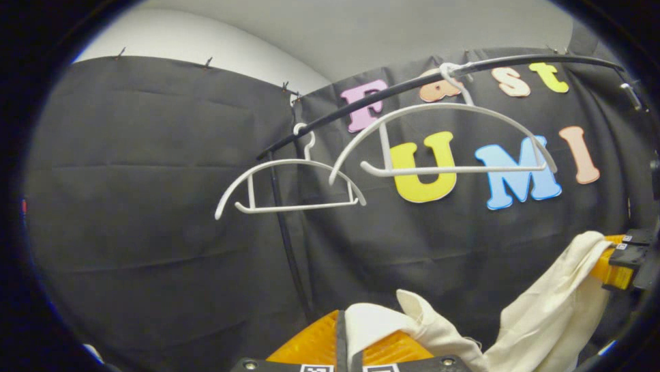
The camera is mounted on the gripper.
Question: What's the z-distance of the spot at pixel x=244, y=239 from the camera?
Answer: 0.843 m

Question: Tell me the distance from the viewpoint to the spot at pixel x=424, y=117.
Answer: 0.924 m

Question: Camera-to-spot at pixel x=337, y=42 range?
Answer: 2.238 m

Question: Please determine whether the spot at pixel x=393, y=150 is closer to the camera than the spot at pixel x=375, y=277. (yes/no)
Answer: No

